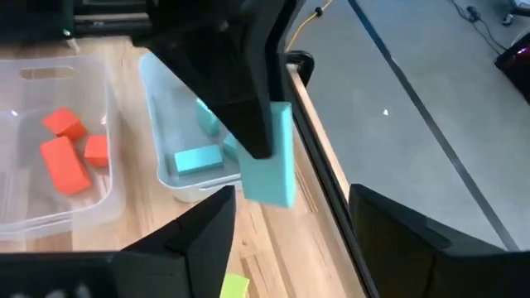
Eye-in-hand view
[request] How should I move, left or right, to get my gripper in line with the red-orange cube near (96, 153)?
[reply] left
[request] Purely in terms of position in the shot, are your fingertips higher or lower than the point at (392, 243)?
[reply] Higher
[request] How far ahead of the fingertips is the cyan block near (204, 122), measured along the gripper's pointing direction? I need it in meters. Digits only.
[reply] 0.273
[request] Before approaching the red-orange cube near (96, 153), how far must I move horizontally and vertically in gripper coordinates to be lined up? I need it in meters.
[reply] 0.223 to the left, 0.063 down
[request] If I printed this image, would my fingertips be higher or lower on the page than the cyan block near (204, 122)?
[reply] Lower
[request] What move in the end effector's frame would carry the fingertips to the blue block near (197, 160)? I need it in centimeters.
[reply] 11.0 to the left, 8.5 down, 23.9 forward
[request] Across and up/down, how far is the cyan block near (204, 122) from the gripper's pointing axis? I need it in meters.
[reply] 0.104 to the left, 0.042 down
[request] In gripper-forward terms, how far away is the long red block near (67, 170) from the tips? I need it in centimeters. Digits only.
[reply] 18.4
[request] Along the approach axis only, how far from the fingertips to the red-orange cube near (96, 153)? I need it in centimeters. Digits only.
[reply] 20.6
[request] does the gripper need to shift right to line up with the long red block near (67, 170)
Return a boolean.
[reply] False
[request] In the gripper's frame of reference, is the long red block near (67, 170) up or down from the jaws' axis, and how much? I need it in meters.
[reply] 0.075 down
